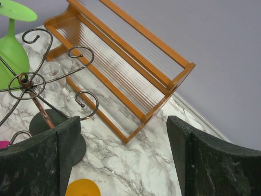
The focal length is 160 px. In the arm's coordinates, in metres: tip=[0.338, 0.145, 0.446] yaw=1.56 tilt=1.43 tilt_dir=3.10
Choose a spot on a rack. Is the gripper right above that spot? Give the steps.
Rack: at (25, 80)
Going straight down, the gripper lands at: (101, 173)
Offset right in the image ≈ -0.148 m
Offset up in the image ≈ 0.100 m
Image right, in the arm's axes = (cos(yaw), sin(yaw)) = (cos(1.56), sin(1.56)) = (0.011, 1.000)
Image up, in the arm's axes = (-sin(yaw), cos(yaw)) = (-1.000, 0.011)
Move = offset right × image right + offset up × image up = -0.148 × (0.011, 1.000) + 0.100 × (-1.000, 0.011) = (-0.102, -0.147) m
Target = tip + move = (0.338, 0.145) + (-0.102, -0.147) = (0.236, -0.002) m
Length of the move = √((-0.102)² + (-0.147)²) = 0.179 m
Lined up (within 0.02 m)? 0.179 ≥ 0.02, so no
